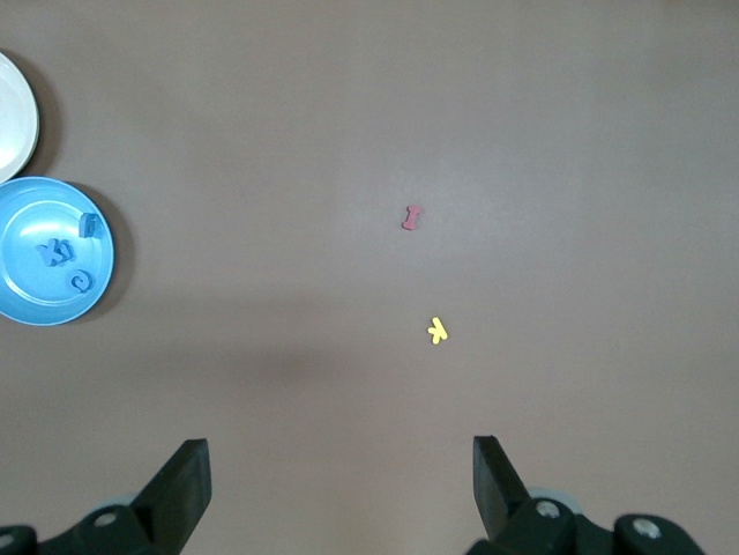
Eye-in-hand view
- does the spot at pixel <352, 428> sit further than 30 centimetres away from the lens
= Yes.
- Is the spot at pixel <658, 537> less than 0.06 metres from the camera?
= No.
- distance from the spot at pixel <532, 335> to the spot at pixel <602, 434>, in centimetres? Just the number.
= 17.9
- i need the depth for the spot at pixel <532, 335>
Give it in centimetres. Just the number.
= 62.7
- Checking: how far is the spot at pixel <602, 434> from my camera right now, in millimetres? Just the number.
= 640
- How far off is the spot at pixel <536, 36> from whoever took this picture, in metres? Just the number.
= 0.589
